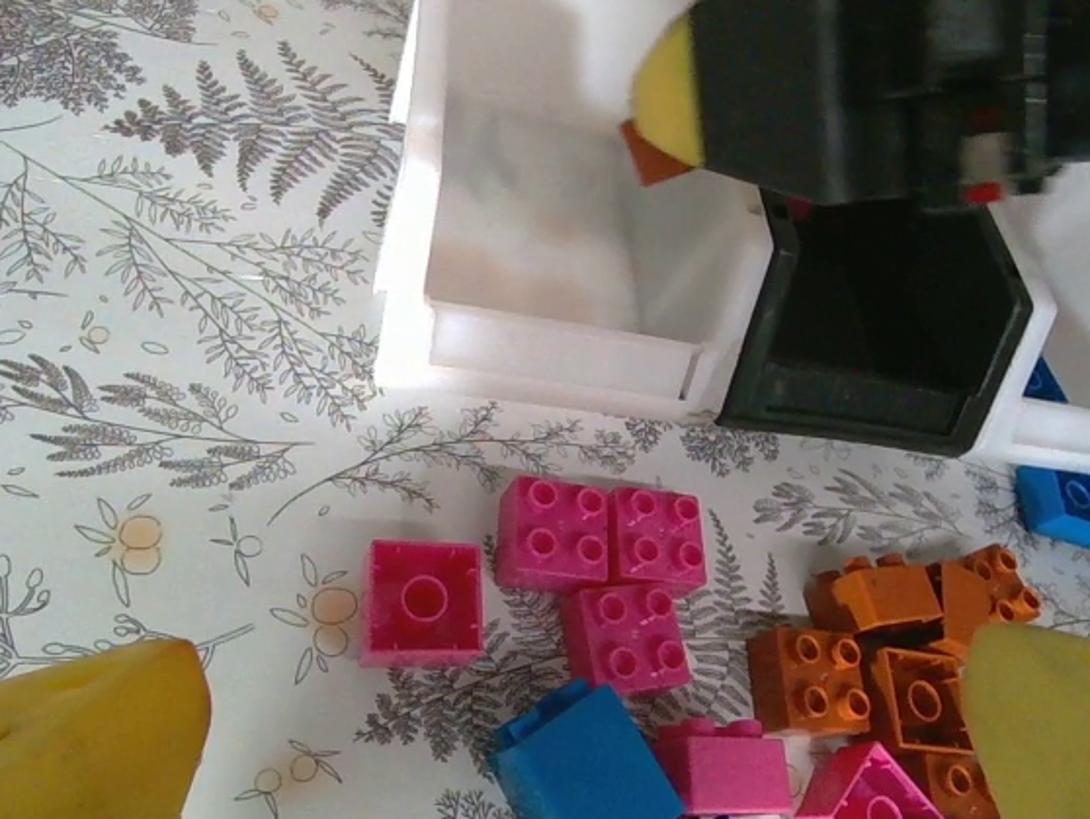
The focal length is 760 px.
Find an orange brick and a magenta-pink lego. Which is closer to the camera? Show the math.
Orange brick: pixel (803, 669), depth ≈ 24.6 cm
Magenta-pink lego: pixel (420, 595), depth ≈ 21.3 cm
Depths: 21.3 < 24.6
Closer to the camera: magenta-pink lego
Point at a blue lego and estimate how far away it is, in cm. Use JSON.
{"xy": [583, 780], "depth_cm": 19.4}
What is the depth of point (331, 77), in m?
0.329
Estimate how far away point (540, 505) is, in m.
0.237
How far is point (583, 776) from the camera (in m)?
0.195
